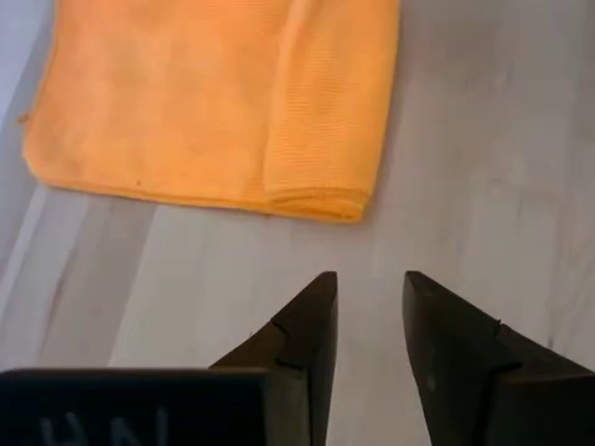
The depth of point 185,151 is 10.4in.
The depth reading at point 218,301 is 9.5in.
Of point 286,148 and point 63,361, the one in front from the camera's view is point 286,148.
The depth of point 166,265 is 10.0in.
